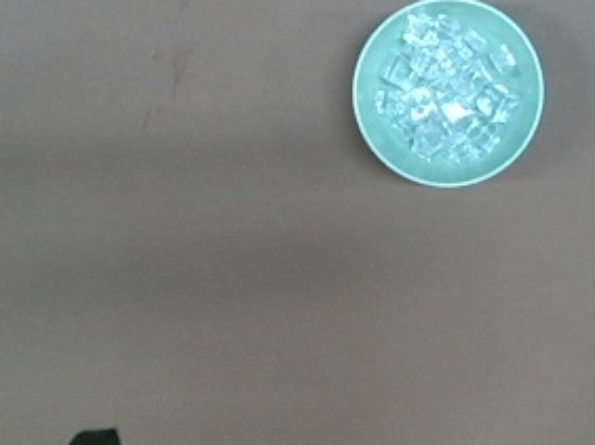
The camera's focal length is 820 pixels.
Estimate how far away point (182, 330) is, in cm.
65.9
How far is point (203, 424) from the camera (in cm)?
67.2
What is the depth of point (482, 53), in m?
0.599
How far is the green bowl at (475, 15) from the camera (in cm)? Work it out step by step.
Physical size: about 13.7 cm
Edges: (353, 91), (543, 91)
Apparent size = 543 - 353 = 190 px
Depth = focal length * physical size / apparent size = 820 * 13.7 / 190 = 59.1 cm
